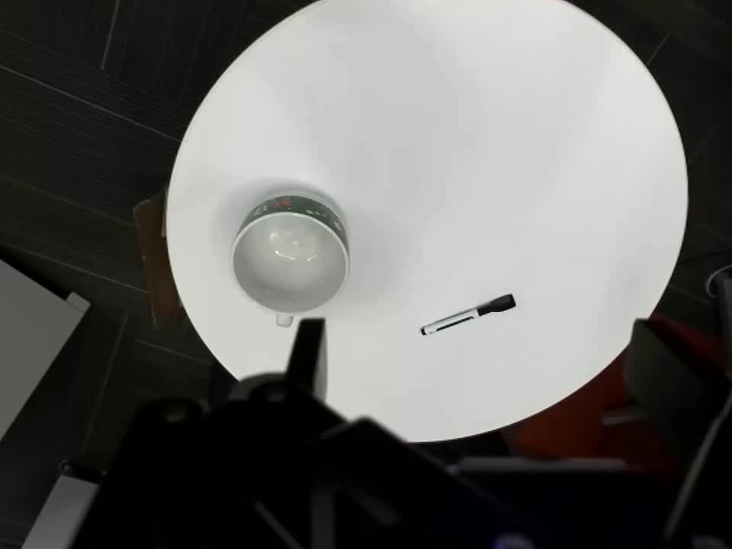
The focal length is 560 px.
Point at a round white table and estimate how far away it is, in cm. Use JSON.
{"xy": [473, 153], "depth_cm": 60.4}
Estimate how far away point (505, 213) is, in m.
0.642
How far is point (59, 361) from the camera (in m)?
1.547
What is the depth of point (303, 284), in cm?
61.5
